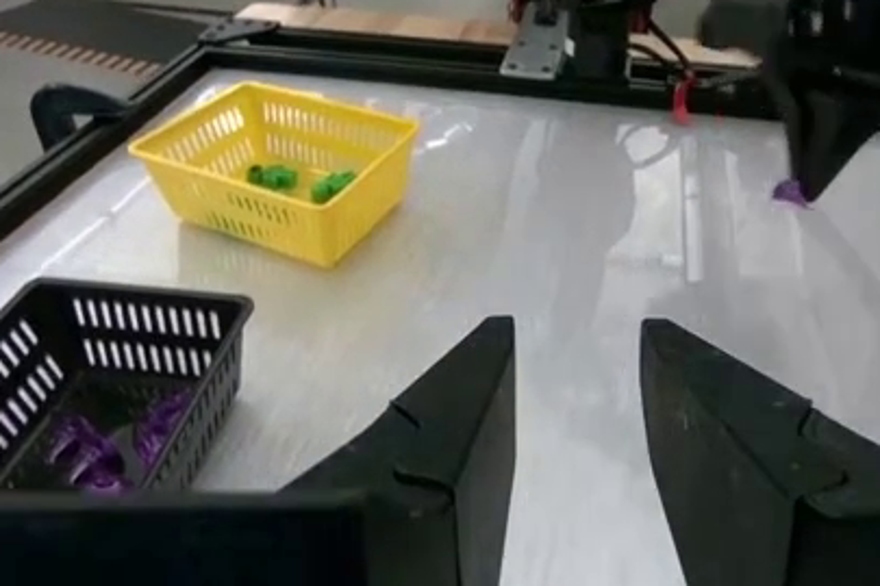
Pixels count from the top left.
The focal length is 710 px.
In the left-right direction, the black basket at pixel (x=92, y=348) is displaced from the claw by 22.2 centimeters left.
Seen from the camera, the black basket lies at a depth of 34.8 centimeters.
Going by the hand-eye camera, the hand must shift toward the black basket down.
